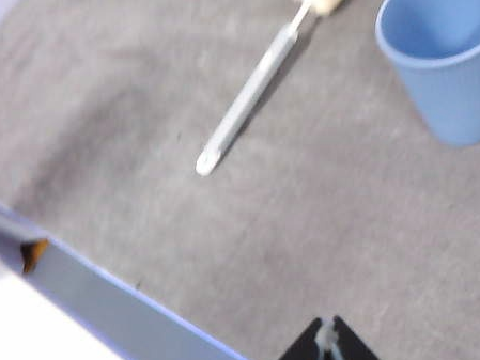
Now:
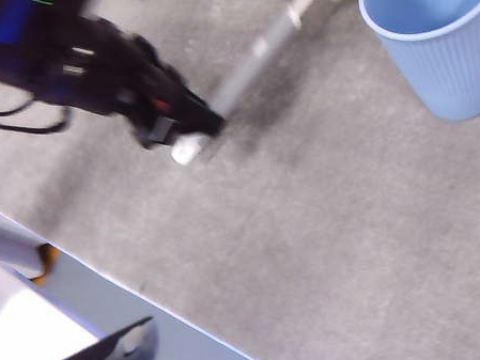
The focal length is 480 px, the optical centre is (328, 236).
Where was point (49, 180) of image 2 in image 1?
[52, 175]
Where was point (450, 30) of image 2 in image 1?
[461, 60]
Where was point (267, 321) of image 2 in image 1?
[263, 325]
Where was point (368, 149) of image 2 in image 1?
[372, 166]
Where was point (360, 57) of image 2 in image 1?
[370, 80]
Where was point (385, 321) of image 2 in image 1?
[380, 331]
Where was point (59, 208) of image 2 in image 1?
[59, 204]
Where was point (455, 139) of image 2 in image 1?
[457, 162]
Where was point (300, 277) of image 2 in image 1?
[299, 284]
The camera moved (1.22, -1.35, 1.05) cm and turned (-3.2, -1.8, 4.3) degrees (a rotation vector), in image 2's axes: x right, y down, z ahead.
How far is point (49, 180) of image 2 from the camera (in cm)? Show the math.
Match in image 1: (52, 175)
Lens distortion: small
Without the rotation = (52, 175) rotated by (3.2, 1.8, -4.3) degrees = (65, 169)
Parallax in x = 65 - 49 = 16 px
Pixels from centre = 65 - 328 = -263 px
Depth = (focal length * move right - pixels from centre * move ahead) / parallax = (480 * 1.22 - (-263) * 1.05) / 16 = (585.6 - (-276.15)) / 16 = 861.75 / 16 = 53.9 cm
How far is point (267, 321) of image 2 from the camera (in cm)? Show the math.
Match in image 1: (263, 325)
Lens distortion: small
Without the rotation = (263, 325) rotated by (3.2, 1.8, -4.3) degrees = (285, 301)
Parallax in y = 301 - 321 = -20 px
Pixels from centre = 301 - 236 = 65 px
Depth = (focal length * move down - pixels from centre * move ahead) / parallax = (480 * (-1.35) - 65 * 1.05) / (-20) = (-648 - 68.25) / (-20) = -716.25 / (-20) = 35.8 cm
